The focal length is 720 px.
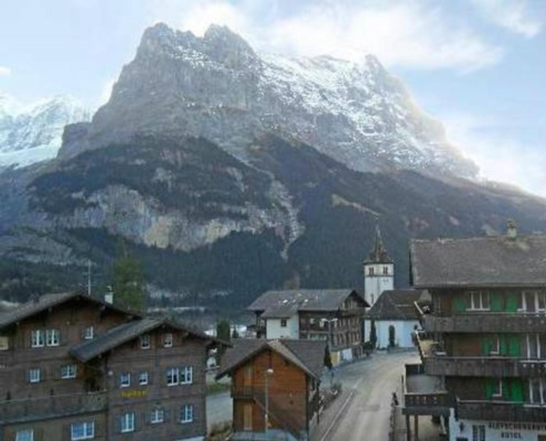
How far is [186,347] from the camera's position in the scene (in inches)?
1923

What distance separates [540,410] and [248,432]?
1990 centimetres

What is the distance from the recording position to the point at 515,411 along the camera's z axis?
40.2 metres

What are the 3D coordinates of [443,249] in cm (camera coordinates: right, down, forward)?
(1062, 181, 4462)

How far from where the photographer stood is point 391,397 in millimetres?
63656

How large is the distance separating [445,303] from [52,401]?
2375 centimetres

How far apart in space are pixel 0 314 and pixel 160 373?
12702 millimetres

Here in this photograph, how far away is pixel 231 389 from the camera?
51906mm

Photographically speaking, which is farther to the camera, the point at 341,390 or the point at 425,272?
the point at 341,390

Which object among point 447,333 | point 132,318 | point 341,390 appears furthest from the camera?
point 341,390

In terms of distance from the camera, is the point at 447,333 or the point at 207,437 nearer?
the point at 447,333

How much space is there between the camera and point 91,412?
1715 inches

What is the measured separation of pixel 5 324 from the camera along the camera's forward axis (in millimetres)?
42719

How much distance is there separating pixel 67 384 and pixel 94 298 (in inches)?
223

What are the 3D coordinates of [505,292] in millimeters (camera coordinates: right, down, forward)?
(13436, 4189, 41469)

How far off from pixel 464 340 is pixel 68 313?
982 inches

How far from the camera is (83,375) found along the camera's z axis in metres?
46.9

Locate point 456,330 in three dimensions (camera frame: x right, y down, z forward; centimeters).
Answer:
(1053, 633, 4122)

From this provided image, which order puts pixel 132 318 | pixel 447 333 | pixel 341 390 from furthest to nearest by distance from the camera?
pixel 341 390 > pixel 132 318 > pixel 447 333

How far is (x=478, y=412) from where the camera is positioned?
40781mm

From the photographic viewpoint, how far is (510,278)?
40.7m

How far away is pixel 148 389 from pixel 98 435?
4252mm

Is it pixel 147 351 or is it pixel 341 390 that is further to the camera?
pixel 341 390
